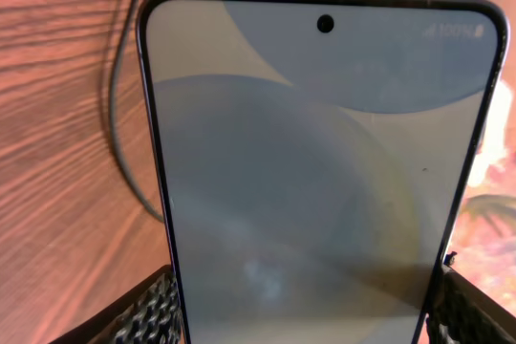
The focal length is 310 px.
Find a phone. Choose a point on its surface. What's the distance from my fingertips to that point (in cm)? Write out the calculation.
Where the fingertips would meet: pixel (289, 282), depth ≈ 9.5 cm
Phone: pixel (320, 96), depth ≈ 7.1 cm
Ahead = object depth - fingertip depth = 7.1 - 9.5 = -2.4 cm
Right of the fingertips ≈ 0.7 cm
Down from the fingertips ≈ -5.1 cm
Total distance = √(ahead² + right² + down²) = √((-2.4)² + 0.7² + (-5.1)²) = 5.7 cm
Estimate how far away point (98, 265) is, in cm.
21.7
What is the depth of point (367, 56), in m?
0.07
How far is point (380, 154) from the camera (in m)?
0.08
